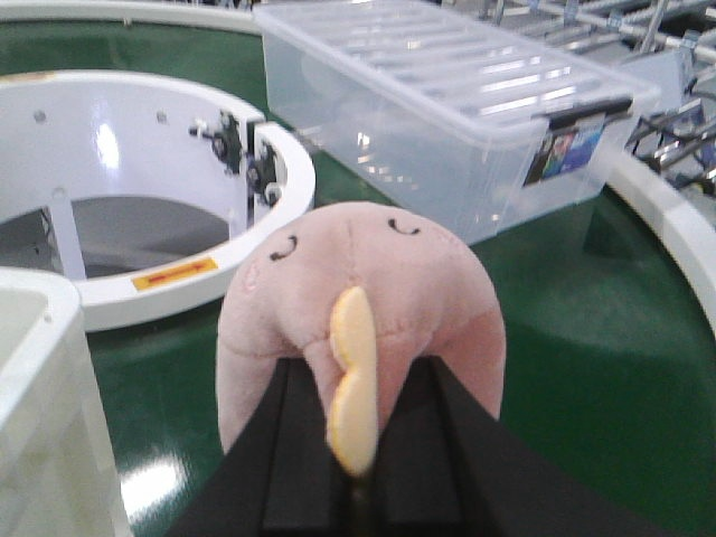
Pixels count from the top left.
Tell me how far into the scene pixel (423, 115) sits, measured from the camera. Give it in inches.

around 26 in

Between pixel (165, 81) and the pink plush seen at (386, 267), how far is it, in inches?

around 39 in

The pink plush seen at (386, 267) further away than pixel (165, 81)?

no

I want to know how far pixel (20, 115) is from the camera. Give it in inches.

around 37 in

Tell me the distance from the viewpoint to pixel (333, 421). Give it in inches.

around 4 in

